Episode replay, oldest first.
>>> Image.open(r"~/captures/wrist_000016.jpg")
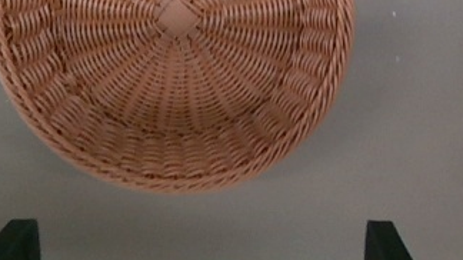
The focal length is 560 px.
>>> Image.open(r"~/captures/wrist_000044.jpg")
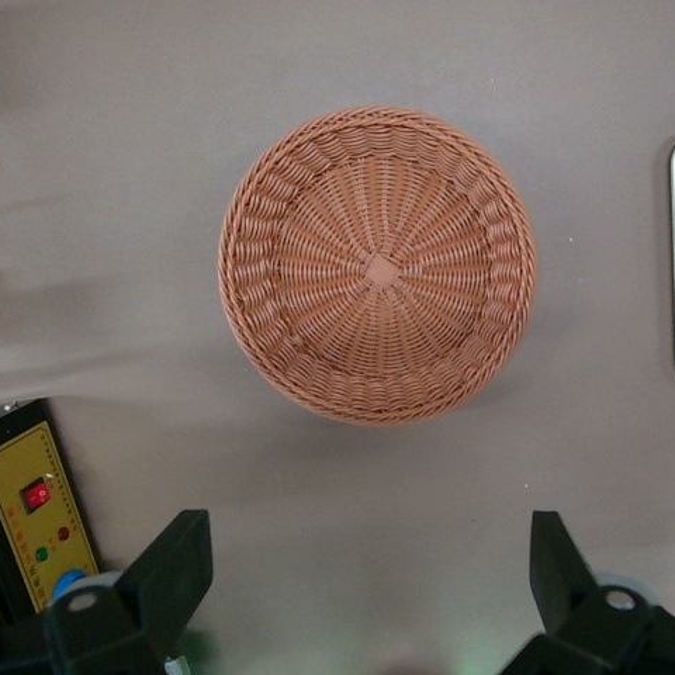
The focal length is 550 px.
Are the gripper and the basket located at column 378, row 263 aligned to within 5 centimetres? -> No.
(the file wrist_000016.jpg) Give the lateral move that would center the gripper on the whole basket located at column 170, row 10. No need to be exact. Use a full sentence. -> The lateral shift required before the jaws line up with the whole basket located at column 170, row 10 is 5 centimetres to the left.
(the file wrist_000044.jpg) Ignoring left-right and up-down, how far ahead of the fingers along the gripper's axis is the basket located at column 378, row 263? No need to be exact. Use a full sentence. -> Measured along the approach axis, the fingertips are short of the basket located at column 378, row 263 by 40 centimetres.
